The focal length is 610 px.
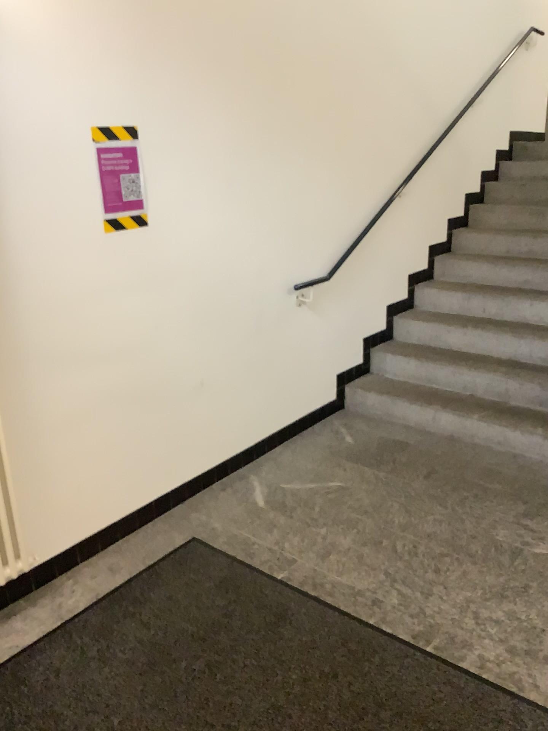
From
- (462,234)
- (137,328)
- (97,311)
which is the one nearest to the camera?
(97,311)

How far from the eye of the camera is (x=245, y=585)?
228cm

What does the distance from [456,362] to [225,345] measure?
5.20ft

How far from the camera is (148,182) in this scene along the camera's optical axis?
2.42 metres

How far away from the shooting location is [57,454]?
2293 millimetres

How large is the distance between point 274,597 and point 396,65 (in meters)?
3.14

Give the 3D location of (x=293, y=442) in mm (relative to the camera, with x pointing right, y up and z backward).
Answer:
(118, -476, -3432)

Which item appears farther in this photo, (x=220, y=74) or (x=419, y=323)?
(x=419, y=323)

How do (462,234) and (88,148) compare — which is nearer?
(88,148)

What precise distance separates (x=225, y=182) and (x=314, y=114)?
0.75m

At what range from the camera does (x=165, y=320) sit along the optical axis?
8.59 ft

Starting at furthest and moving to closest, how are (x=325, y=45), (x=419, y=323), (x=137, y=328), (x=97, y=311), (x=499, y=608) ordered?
(x=419, y=323), (x=325, y=45), (x=137, y=328), (x=97, y=311), (x=499, y=608)

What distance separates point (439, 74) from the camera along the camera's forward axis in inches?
166

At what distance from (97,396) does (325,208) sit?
1710 millimetres

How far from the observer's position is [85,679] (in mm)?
1889

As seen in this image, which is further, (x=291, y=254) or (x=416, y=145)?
(x=416, y=145)

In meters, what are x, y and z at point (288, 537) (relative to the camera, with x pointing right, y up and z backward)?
(0.06, -0.75, -2.58)

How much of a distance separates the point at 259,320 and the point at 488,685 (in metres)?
1.89

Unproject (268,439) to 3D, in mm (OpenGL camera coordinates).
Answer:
(-25, -450, -3354)

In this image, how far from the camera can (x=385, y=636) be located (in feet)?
6.59

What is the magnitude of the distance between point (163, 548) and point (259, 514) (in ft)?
1.54

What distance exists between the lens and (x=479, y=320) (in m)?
3.95

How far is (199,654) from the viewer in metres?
1.97
